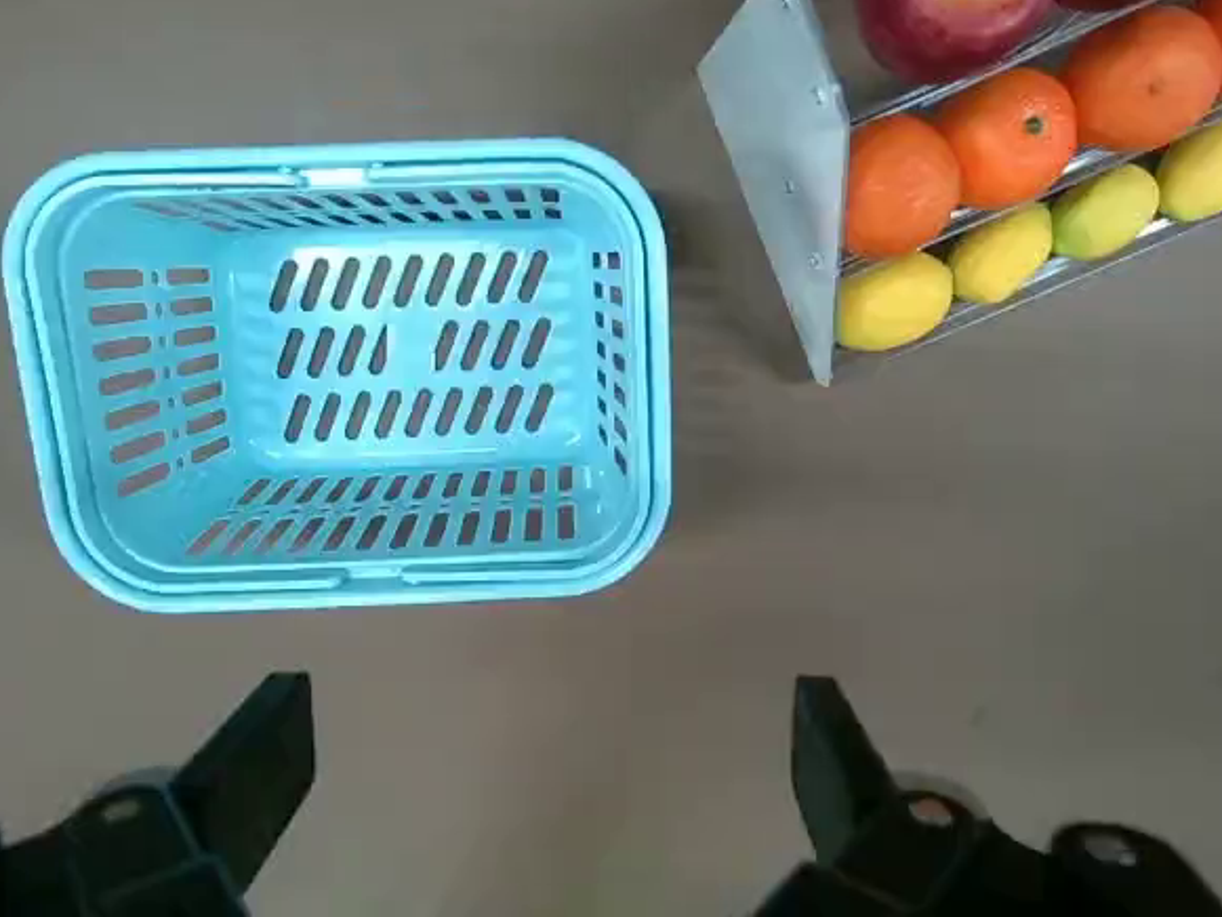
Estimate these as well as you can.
the basket, width
I need it in cm. Round it.
32
I need to know which is nearer the camera, the green apple or the basket.
basket
Estimate depth: the white stand. I need it in cm. Round it.
49
